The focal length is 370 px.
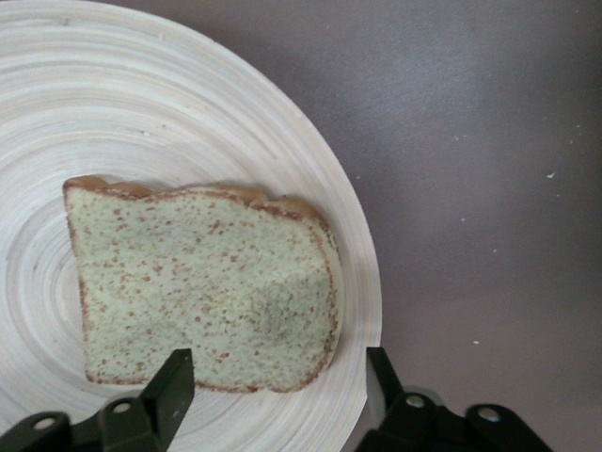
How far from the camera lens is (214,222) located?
0.18m

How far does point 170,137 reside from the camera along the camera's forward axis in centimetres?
18.5

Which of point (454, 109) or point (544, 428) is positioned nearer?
point (454, 109)

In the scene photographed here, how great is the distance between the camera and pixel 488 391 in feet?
0.77

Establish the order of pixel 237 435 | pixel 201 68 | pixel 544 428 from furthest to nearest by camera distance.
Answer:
pixel 544 428
pixel 237 435
pixel 201 68

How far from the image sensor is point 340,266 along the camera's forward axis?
7.00 inches

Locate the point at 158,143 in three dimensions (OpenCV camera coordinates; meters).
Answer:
(-0.075, -0.043, 0.188)

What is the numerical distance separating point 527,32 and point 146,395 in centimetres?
24.6

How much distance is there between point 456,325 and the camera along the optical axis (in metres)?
0.23

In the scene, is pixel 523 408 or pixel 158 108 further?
pixel 523 408

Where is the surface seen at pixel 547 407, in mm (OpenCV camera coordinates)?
(160, 117, 236)

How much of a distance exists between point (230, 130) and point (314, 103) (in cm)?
5.5

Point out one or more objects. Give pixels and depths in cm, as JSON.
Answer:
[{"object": "plate", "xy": [189, 113], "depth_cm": 17.7}, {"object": "bread", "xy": [202, 287], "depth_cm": 18.8}]

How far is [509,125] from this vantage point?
0.664 feet

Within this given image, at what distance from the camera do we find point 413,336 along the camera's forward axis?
22.8 centimetres

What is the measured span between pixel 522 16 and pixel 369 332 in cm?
18.6

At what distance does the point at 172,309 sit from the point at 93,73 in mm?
123

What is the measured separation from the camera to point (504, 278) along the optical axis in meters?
0.22
